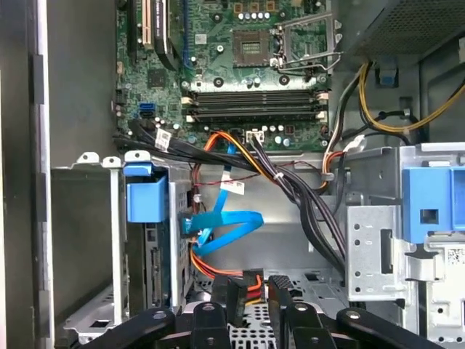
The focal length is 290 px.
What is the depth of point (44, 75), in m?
0.185
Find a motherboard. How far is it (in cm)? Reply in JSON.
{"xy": [241, 67], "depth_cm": 32.7}
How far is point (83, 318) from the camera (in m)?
0.211
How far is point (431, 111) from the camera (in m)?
0.311
